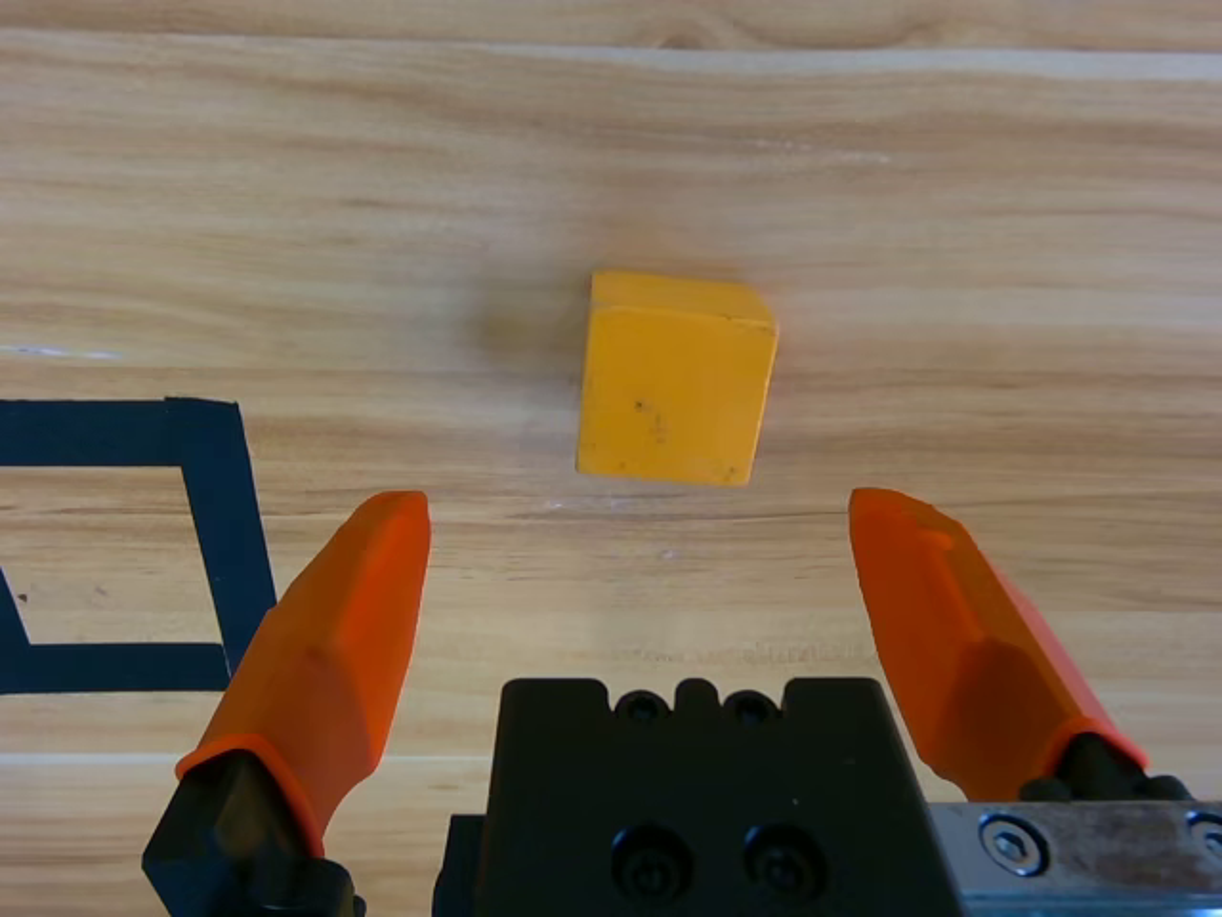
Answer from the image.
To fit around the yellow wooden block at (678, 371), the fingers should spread 1.6 inches.
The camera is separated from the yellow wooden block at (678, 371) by 6.4 inches.
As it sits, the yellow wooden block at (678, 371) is 1.5 inches tall.
